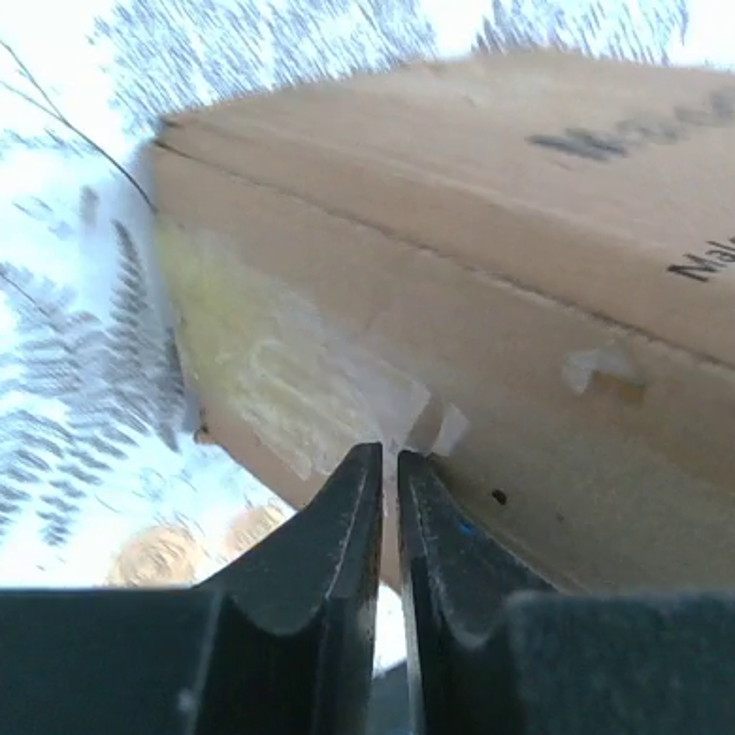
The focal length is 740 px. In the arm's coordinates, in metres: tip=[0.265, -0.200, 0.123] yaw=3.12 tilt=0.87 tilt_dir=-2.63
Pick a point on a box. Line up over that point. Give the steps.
Box: pixel (685, 317)
Spot straight below the gripper: (389, 465)
Error right in the picture ≈ 0.002 m
Error up in the picture ≈ 0.047 m
Picture right, in the arm's axes = (cos(yaw), sin(yaw)) = (cos(3.12), sin(3.12)) = (-1.000, 0.022)
Picture up, in the arm's axes = (-sin(yaw), cos(yaw)) = (-0.022, -1.000)
Move = error right * picture right + error up * picture up = 0.002 * (-1.000, 0.022) + 0.047 * (-0.022, -1.000) = (-0.003, -0.047) m
Target = tip + move = (0.265, -0.200) + (-0.003, -0.047) = (0.262, -0.247) m
Length of the move = sqrt((-0.003)^2 + (-0.047)^2) = 0.047 m
Lined up before the move (within 0.02 m)? 0.047 >= 0.02, so no
